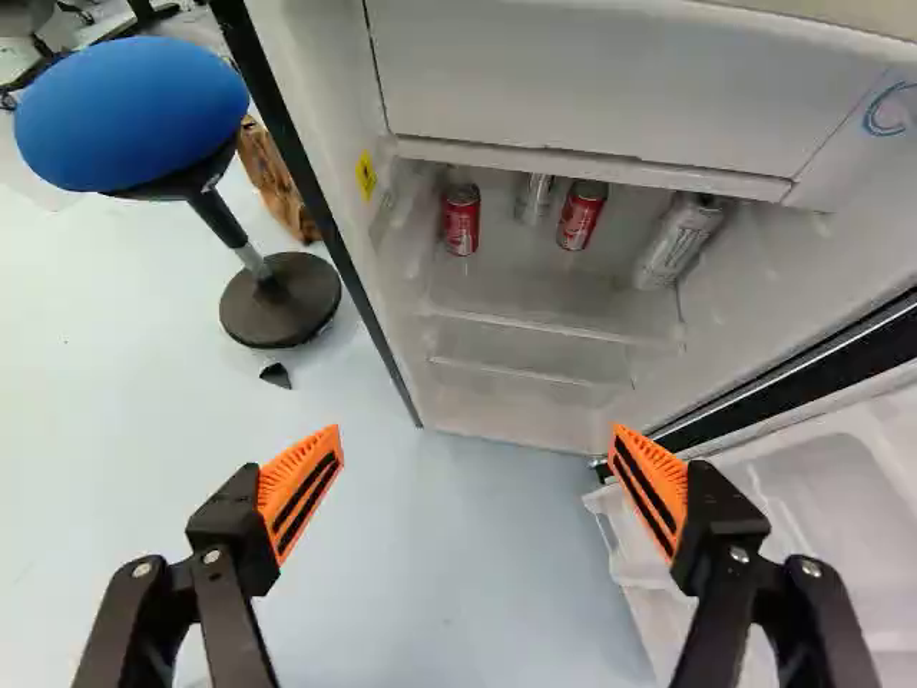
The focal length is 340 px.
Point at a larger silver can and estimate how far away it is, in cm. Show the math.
Position in the image: (681, 241)
Endpoints: (658, 231), (696, 254)
Apparent span = √((696 - 658)² + (254 - 231)²) = 44 px
True span ≈ 6.0 cm
Depth = focal length × true span / apparent span = 340 × 6.0 / 44 = 46.4 cm
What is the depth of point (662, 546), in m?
0.130
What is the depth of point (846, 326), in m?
0.265
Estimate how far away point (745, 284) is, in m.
0.376
